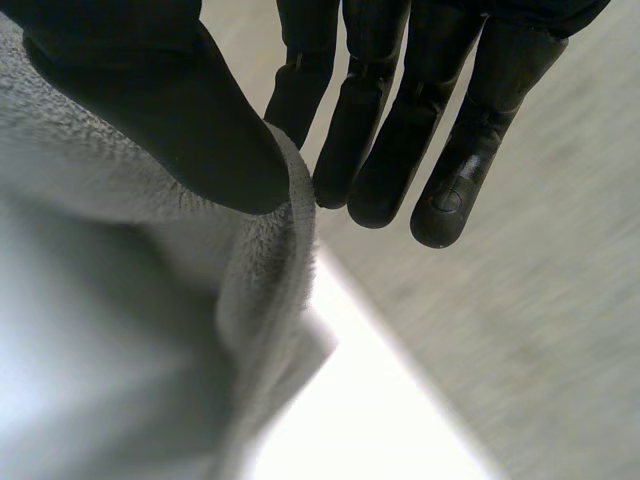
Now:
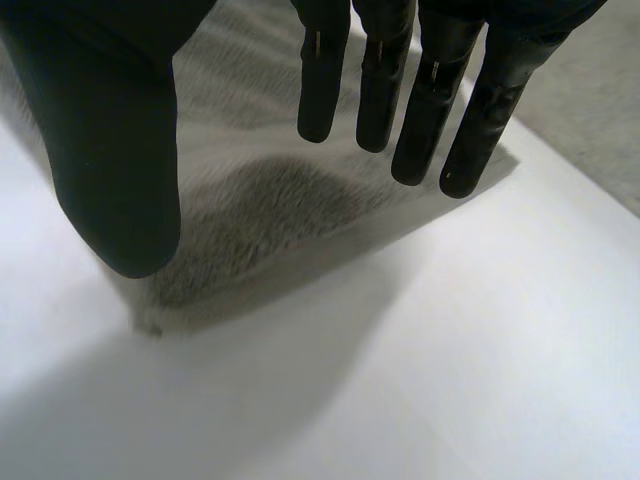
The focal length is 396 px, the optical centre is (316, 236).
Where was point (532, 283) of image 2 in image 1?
out of view
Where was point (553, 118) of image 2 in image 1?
[439, 364]
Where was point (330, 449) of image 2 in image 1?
out of view
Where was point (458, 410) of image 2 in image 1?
out of view
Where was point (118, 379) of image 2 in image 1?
out of view
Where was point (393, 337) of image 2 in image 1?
out of view
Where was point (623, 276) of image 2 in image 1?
out of view
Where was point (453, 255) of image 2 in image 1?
out of view
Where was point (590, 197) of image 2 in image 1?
[459, 455]
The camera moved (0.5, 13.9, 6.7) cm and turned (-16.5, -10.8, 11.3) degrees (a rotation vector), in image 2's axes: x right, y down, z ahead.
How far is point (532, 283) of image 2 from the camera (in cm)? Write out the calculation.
Same point in image 1: out of view, so can't triangulate
Depth ~ 26.3 cm
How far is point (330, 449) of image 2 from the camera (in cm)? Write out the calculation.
Same point in image 1: out of view, so can't triangulate
Depth ~ 13.7 cm
